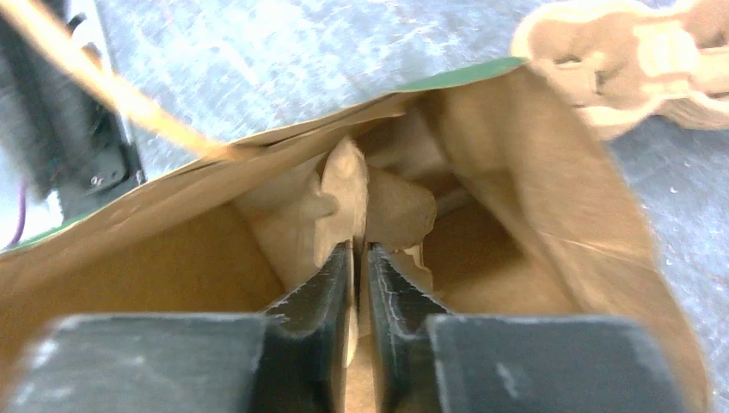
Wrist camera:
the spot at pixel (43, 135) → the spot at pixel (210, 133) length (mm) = 382
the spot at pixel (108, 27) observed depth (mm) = 490
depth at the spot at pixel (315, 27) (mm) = 422
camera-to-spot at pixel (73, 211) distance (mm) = 448
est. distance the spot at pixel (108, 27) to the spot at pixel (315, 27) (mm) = 294
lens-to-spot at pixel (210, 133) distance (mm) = 430
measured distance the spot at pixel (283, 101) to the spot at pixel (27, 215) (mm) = 359
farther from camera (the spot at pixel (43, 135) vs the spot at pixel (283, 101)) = spot at pixel (283, 101)
